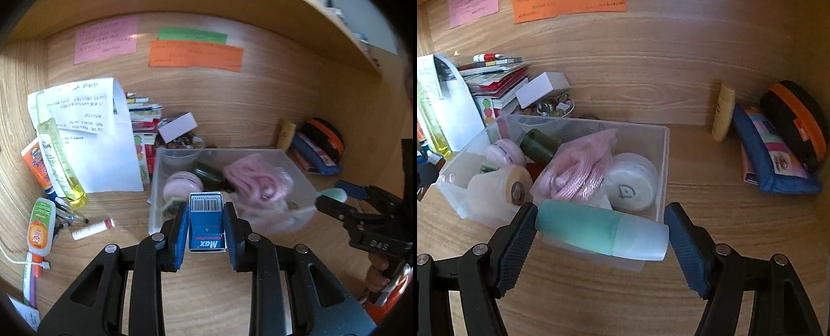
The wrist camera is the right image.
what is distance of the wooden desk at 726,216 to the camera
24.5cm
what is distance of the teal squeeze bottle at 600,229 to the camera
10.2cm
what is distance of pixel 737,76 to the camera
32.3cm
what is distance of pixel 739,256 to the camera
7.1cm
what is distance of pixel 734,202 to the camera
26.1cm
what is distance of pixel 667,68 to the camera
33.6cm
